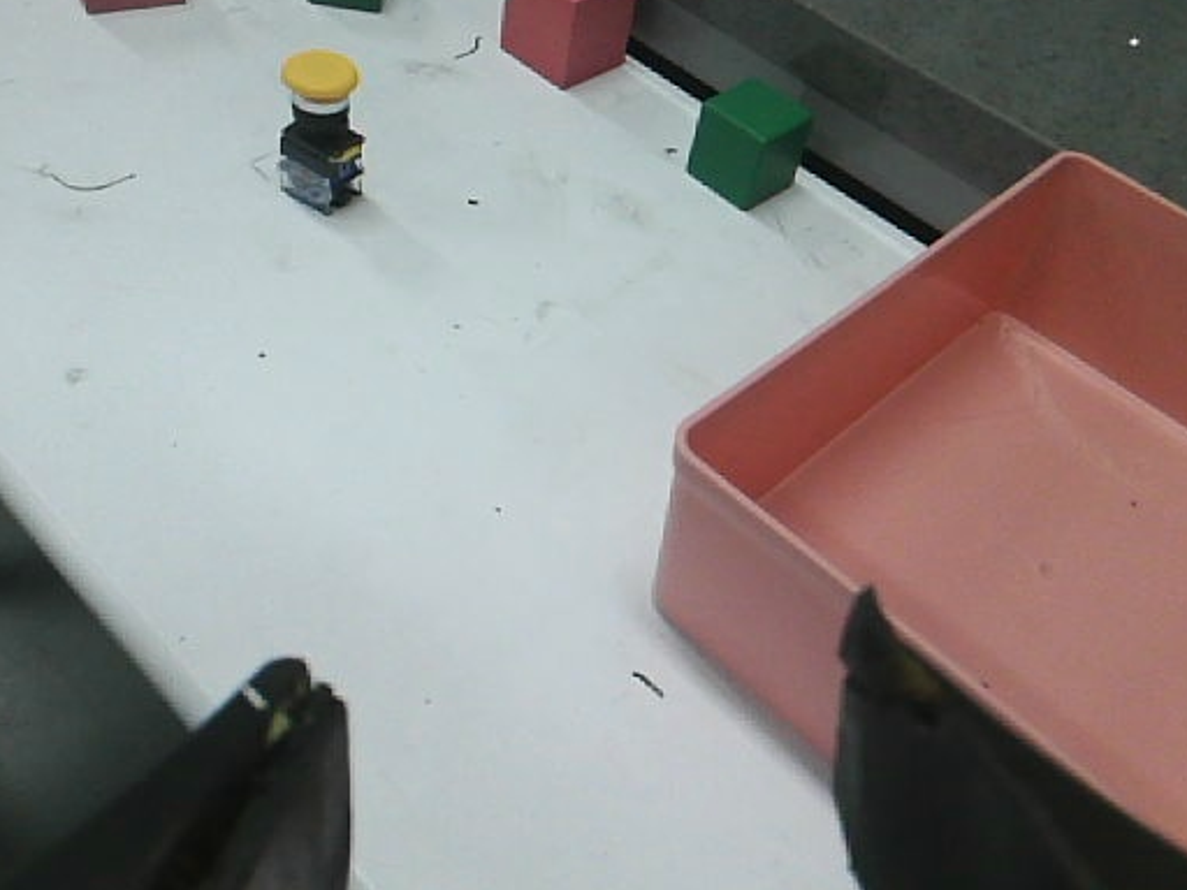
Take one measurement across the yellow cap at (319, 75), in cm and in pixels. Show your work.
Physical size ≈ 3.6 cm
Opposite edges: (284, 71), (357, 81)
Size in the image = √((357 - 284)² + (81 - 71)²) = 74 px
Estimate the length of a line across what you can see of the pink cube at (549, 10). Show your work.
Physical size ≈ 7.9 cm
Opposite edges: (506, 6), (631, 20)
Size in the image = √((631 - 506)² + (20 - 6)²) = 126 px
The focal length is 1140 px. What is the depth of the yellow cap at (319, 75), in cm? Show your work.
Distance from the camera = focal length × physical size / size in the image = 1140 × 3.6 / 74 = 55.5 cm
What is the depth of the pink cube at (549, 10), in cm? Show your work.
Distance from the camera = focal length × physical size / size in the image = 1140 × 7.9 / 126 = 71.5 cm
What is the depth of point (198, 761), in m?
0.09
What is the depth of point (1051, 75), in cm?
63.6
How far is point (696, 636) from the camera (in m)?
0.46
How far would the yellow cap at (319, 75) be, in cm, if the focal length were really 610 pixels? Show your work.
Distance from the camera = focal length × physical size / size in the image = 610 × 3.6 / 74 = 29.7 cm
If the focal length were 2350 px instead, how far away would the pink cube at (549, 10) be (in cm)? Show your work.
Distance from the camera = focal length × physical size / size in the image = 2350 × 7.9 / 126 = 147.3 cm
